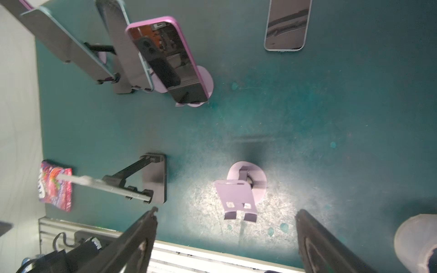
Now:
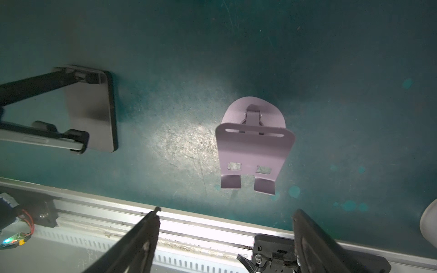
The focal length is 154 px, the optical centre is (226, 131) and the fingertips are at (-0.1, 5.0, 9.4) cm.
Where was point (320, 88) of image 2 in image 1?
[281, 152]
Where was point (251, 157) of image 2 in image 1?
[236, 198]
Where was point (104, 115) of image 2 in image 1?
[161, 179]
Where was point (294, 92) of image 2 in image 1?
[266, 156]
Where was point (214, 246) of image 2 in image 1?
out of view
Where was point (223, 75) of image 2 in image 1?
[225, 150]
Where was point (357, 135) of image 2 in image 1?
[315, 180]
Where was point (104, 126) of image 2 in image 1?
[160, 186]
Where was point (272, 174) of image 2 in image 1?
[253, 208]
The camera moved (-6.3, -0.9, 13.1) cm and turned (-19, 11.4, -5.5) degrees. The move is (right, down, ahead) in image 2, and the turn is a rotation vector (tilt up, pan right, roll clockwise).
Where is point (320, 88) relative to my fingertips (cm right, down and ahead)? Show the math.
Match in image 1: (281, 152)
Lens distortion: small
Corrected for the turn = (281, 152) rotated by (19, -11.4, 5.5) degrees = (249, 104)
Shift in x = 249 − 320 = -71 px
Pixels from centre = 249 − 226 = 23 px
Depth = (focal length × move right − pixels from centre × move ahead) / shift = (154 × (-6.3) − 23 × 13.1) / (-71) = (-970.2 − 301.3) / (-71) = -1271.5 / (-71) = 17.9 cm
Right of the camera ≈ 10.9 cm
Down from the camera ≈ -4.7 cm
From the fingertips = (right, down, depth) − fingertips = (10.9, -4.7, 17.9) − (-0.1, 5.0, 9.4) = (11.0, -9.7, 8.5) cm
Would the fingertips close on that exact spot? no
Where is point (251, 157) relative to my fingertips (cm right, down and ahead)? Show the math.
Match in image 1: (236, 198)
Lens distortion: small
Corrected for the turn = (236, 198) rotated by (19, -11.4, 5.5) degrees = (202, 143)
Shift in x = 202 − 251 = -49 px
Pixels from centre = 202 − 226 = -24 px
Depth = (focal length × move right − pixels from centre × move ahead) / shift = (154 × (-6.3) − (-24) × 13.1) / (-49) = (-970.2 − (-314.4)) / (-49) = -655.8 / (-49) = 13.4 cm
Right of the camera ≈ 2.2 cm
Down from the camera ≈ 2.1 cm
From the fingertips = (right, down, depth) − fingertips = (2.2, 2.1, 13.4) − (-0.1, 5.0, 9.4) = (2.3, -2.9, 4.0) cm
Would the fingertips close on that exact spot? no
